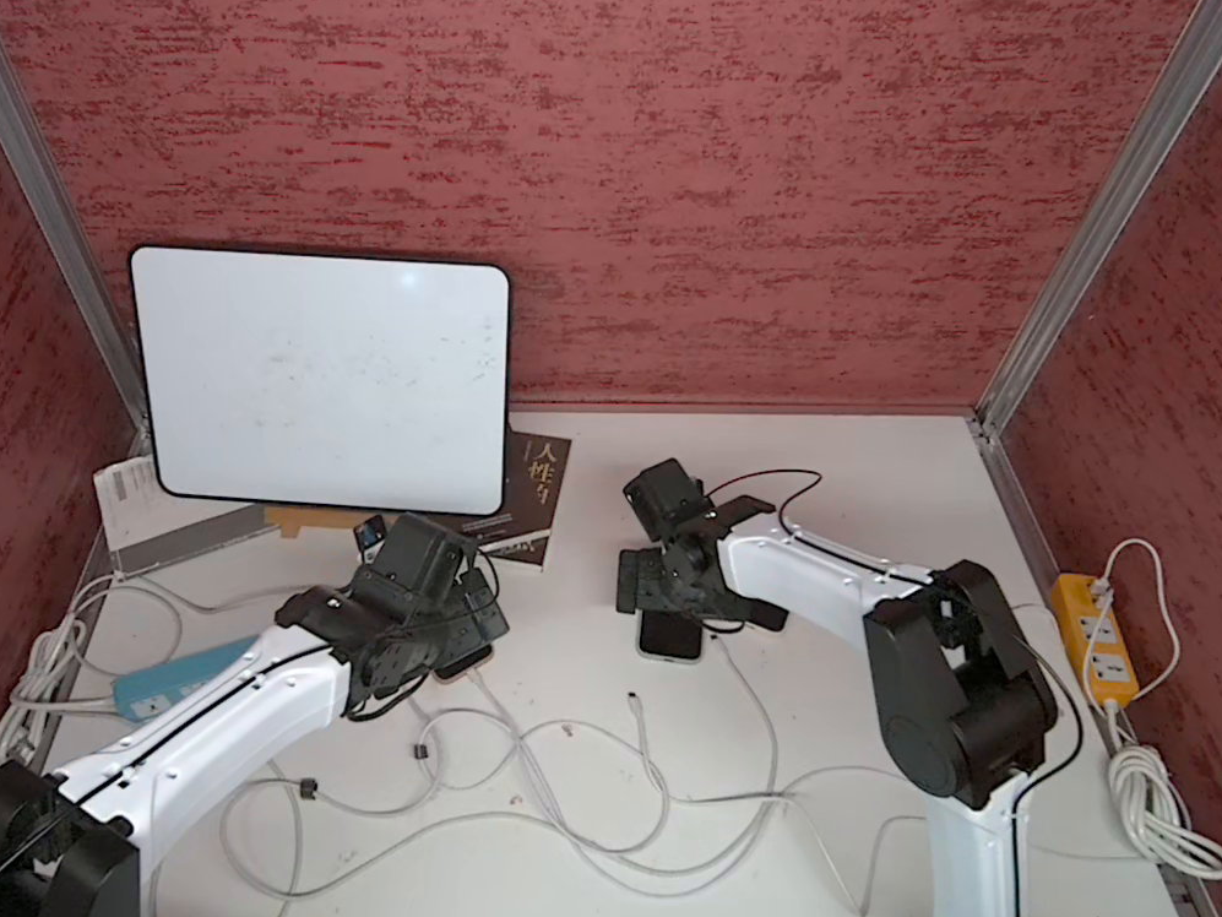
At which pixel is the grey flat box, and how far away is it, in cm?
(150, 532), 109.1 cm
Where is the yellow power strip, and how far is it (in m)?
(1095, 636), 0.957 m
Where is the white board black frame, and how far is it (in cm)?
(271, 376), 100.7 cm
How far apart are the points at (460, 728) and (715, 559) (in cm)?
35.4
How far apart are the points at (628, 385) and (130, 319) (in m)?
0.64
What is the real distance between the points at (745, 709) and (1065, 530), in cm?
51.3
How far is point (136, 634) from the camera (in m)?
1.01
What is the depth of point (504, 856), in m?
0.85
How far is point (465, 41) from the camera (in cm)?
88.0
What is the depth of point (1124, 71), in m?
0.91
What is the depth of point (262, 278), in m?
1.02
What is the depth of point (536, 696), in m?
0.95
